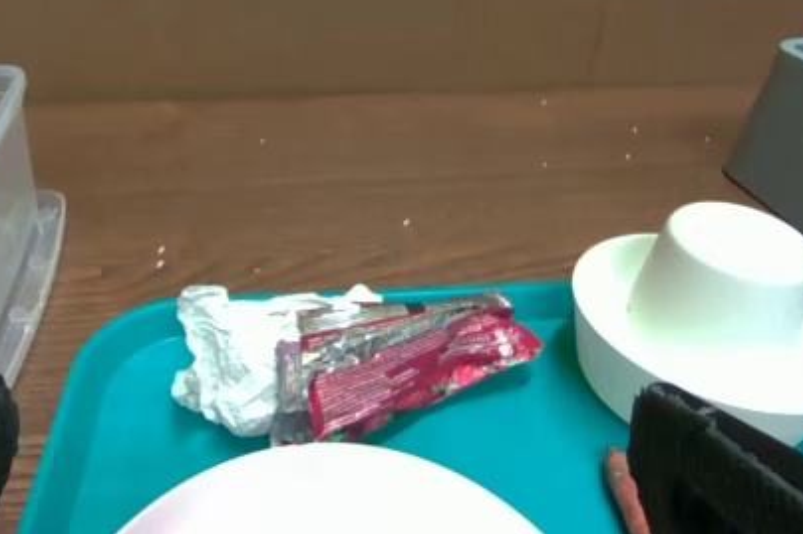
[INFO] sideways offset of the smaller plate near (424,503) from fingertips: Right 0.035 metres.
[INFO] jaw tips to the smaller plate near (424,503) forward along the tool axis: 0.084 metres.
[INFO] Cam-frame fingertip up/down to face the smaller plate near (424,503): Down.
